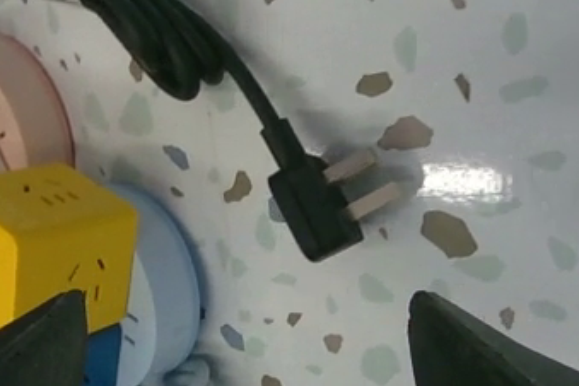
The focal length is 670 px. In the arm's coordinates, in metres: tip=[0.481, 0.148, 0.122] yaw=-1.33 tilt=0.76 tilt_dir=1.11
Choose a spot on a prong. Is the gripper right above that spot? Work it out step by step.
Prong: at (362, 159)
Where the gripper would land: (438, 173)
Gap right in the picture ≈ -0.024 m
Gap up in the picture ≈ 0.004 m
Picture right, in the arm's axes = (cos(yaw), sin(yaw)) = (cos(-1.33), sin(-1.33)) = (0.238, -0.971)
Picture up, in the arm's axes = (-sin(yaw), cos(yaw)) = (0.971, 0.238)
Move = gap right * picture right + gap up * picture up = -0.024 * (0.238, -0.971) + 0.004 * (0.971, 0.238) = (-0.002, 0.024) m
Goal = tip + move = (0.481, 0.148) + (-0.002, 0.024) = (0.479, 0.172) m
Length of the move = sqrt((-0.002)^2 + 0.024^2) = 0.024 m
Lined up (within 0.02 m)? 0.024 >= 0.02, so no
